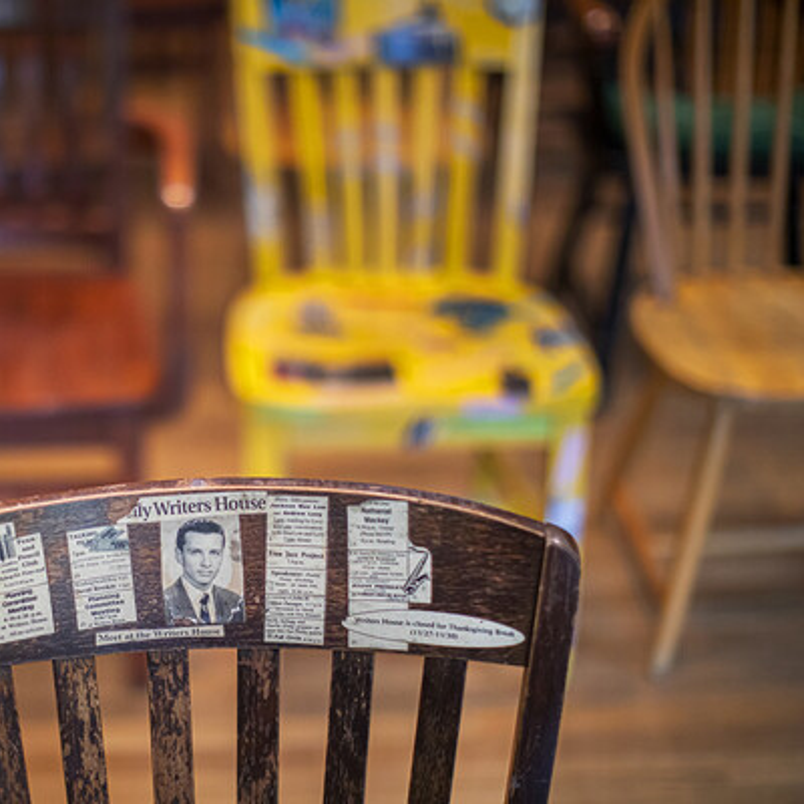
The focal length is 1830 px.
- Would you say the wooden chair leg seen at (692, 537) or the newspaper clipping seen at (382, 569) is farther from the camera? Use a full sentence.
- Comparing the newspaper clipping seen at (382, 569) and the wooden chair leg seen at (692, 537), the more distant object is the wooden chair leg.
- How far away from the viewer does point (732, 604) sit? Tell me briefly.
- The depth of point (732, 604) is 222 cm.
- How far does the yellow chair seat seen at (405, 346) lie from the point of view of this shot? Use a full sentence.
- The photo places the yellow chair seat seen at (405, 346) at a depth of 198 cm.
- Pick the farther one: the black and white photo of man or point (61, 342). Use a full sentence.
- Comparing the black and white photo of man with point (61, 342), the object at greater depth is point (61, 342).
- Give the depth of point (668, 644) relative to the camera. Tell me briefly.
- Point (668, 644) appears at a camera distance of 210 cm.
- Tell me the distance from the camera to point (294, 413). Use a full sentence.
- Judging by eye, point (294, 413) is 190 cm from the camera.
